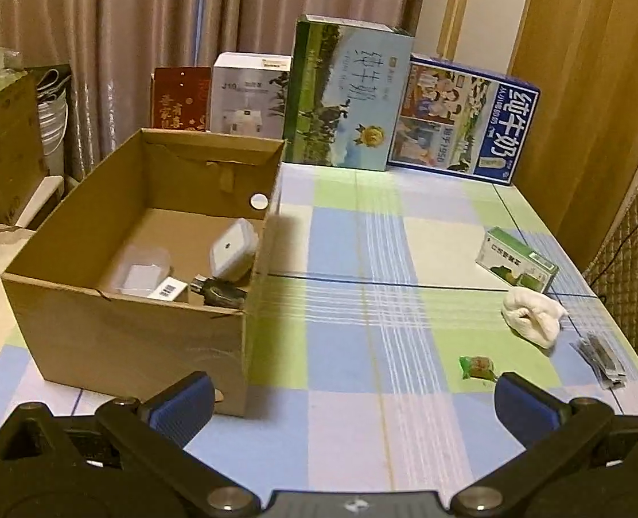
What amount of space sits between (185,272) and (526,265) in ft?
1.494

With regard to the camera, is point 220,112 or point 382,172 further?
point 382,172

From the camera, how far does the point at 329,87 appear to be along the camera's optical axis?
28.07 inches

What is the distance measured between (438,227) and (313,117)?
29.8 cm

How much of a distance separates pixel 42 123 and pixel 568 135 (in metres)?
1.690

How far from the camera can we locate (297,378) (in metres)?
0.413

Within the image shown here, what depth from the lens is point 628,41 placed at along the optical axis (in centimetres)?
74.0

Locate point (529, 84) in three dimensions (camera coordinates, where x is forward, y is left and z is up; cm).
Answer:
(74.1, -41.8, 35.9)

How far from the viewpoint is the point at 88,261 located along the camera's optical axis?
1.457 ft

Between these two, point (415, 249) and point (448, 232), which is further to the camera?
point (448, 232)

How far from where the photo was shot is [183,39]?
57.15 inches

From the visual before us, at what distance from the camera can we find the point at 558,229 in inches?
42.29

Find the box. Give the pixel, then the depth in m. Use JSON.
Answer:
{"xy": [137, 304], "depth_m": 0.286}

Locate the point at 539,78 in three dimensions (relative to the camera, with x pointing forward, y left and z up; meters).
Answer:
(0.816, -0.489, 0.415)

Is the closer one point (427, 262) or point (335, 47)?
point (427, 262)

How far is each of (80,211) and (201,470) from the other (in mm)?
433

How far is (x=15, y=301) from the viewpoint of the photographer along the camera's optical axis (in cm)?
29.2

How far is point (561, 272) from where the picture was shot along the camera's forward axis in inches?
24.51
